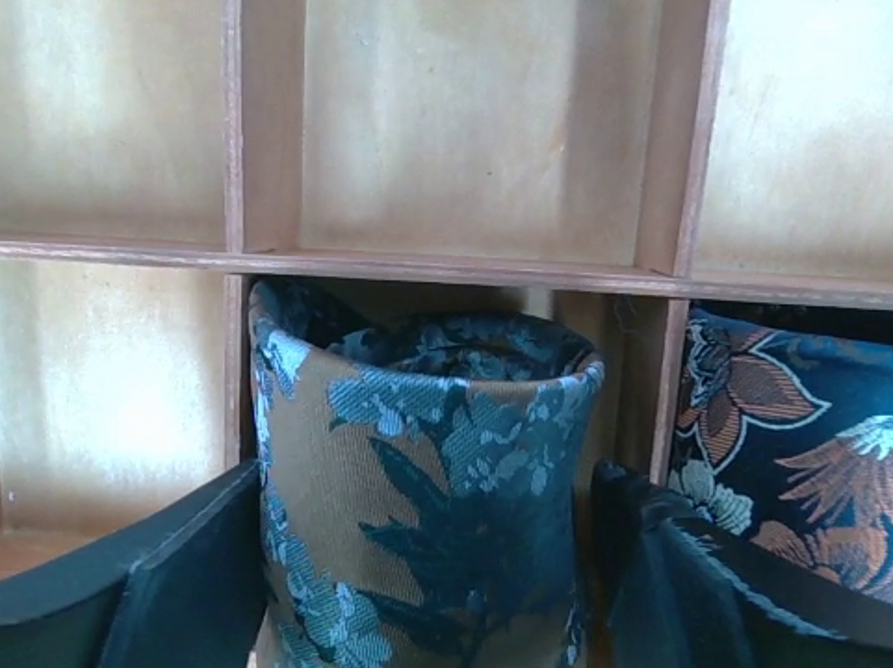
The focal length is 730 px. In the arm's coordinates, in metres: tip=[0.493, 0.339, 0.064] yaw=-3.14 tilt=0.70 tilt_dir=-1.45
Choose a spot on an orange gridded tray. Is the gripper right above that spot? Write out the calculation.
Orange gridded tray: at (459, 266)
Where the gripper would land: (431, 480)
Error right in the picture ≈ 0.006 m
Error up in the picture ≈ 0.044 m
Picture right, in the arm's axes = (cos(yaw), sin(yaw)) = (cos(-3.14), sin(-3.14)) = (-1.000, -0.002)
Picture up, in the arm's axes = (-sin(yaw), cos(yaw)) = (0.002, -1.000)
Move = error right · picture right + error up · picture up = 0.006 · (-1.000, -0.002) + 0.044 · (0.002, -1.000) = (-0.006, -0.044) m
Goal = tip + move = (0.493, 0.339) + (-0.006, -0.044) = (0.487, 0.295) m
Distance to move = √((-0.006)² + (-0.044)²) = 0.044 m
Lined up (within 0.02 m)? 0.044 ≥ 0.02, so no
